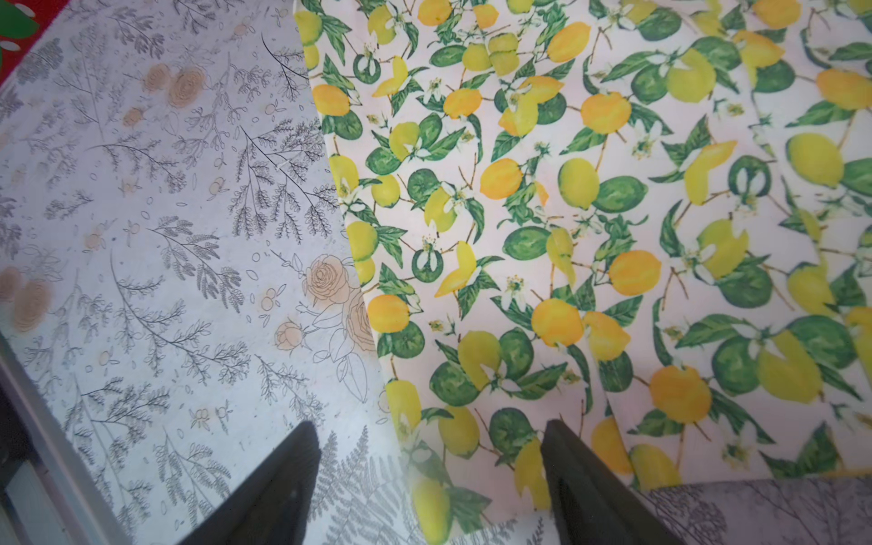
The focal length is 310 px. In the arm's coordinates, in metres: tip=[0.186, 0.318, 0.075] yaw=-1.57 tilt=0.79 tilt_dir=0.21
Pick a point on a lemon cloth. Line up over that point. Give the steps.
Lemon cloth: at (601, 167)
Where the gripper would land: (457, 415)
Gap right in the image: about 0.079 m
Gap up in the image: about 0.115 m
Image right, in the arm's axes = (cos(yaw), sin(yaw)) = (cos(-1.57), sin(-1.57)) = (0.001, -1.000)
Image up, in the arm's axes = (-sin(yaw), cos(yaw)) = (1.000, 0.001)
Move = gap right * image right + gap up * image up = 0.079 * (0.001, -1.000) + 0.115 * (1.000, 0.001) = (0.115, -0.079) m
Goal = tip + move = (0.186, 0.318) + (0.115, -0.079) = (0.301, 0.239) m
Length of the move = sqrt(0.115^2 + (-0.079)^2) = 0.140 m
Lined up to begin with (within 0.02 m)? 0.140 >= 0.02, so no
